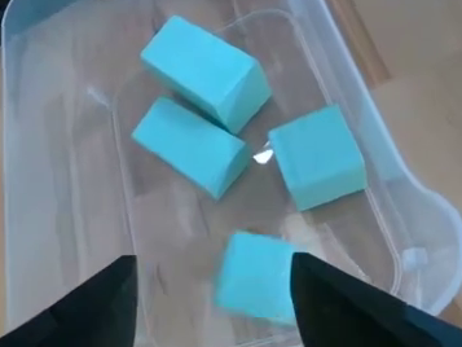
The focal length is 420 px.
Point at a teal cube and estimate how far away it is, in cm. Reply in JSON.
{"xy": [205, 69], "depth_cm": 20.2}
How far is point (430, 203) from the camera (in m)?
0.173
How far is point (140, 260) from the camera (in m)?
0.223
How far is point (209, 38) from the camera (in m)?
0.207
